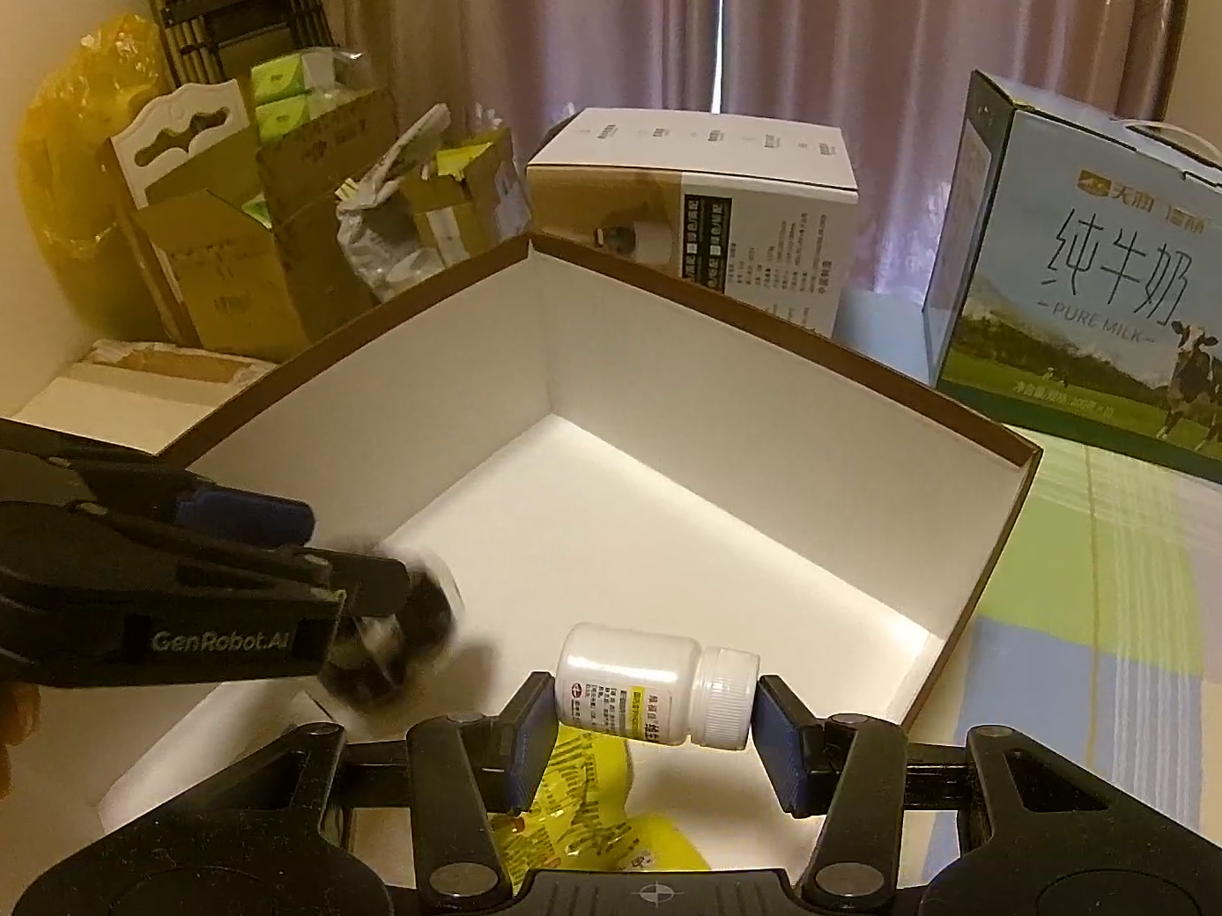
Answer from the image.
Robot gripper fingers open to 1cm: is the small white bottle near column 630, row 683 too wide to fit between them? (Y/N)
Y.
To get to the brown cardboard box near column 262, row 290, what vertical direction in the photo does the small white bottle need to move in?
Up.
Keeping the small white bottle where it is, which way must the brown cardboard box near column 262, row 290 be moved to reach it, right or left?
Right.
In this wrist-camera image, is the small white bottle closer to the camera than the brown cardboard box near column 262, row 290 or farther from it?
Closer.
